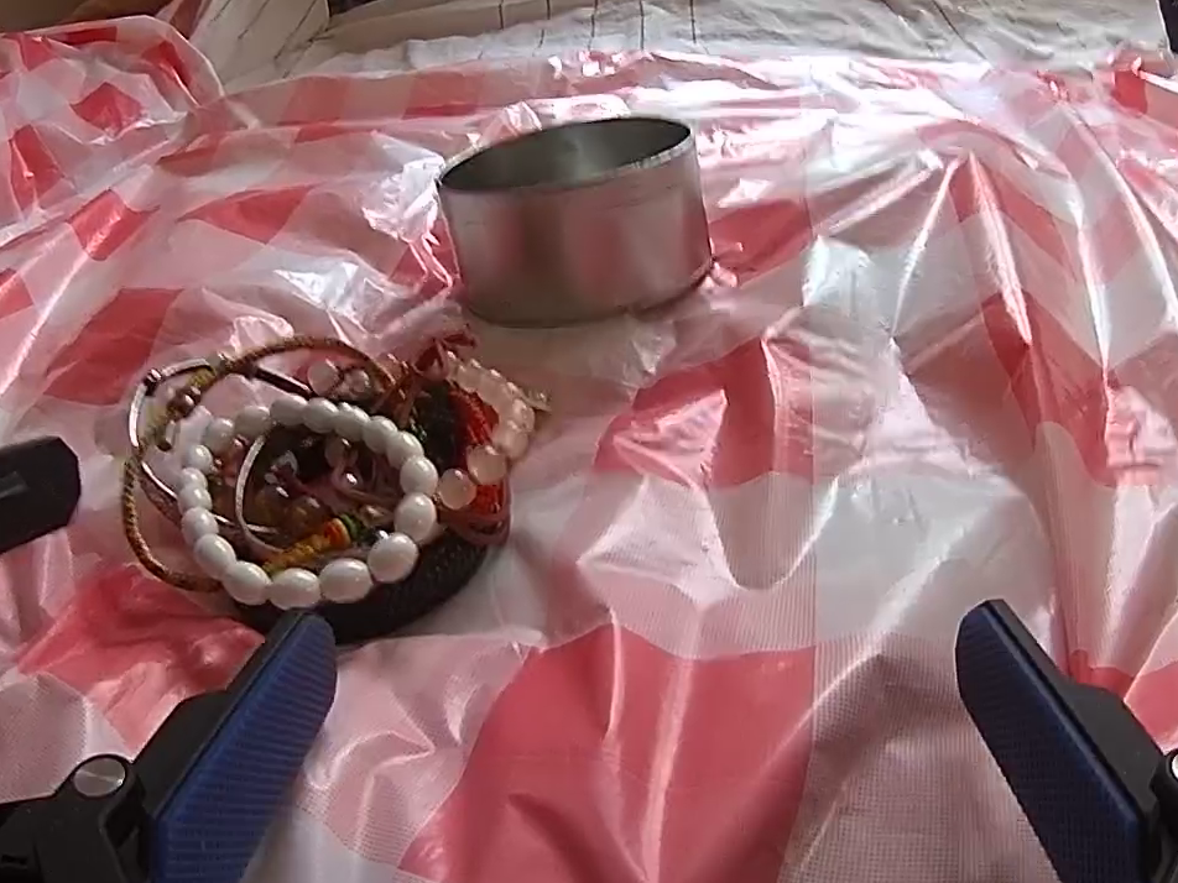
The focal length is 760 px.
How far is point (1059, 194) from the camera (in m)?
0.292
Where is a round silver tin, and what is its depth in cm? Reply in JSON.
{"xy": [576, 223], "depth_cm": 23.9}
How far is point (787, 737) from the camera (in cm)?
11.1
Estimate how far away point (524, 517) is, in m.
0.178
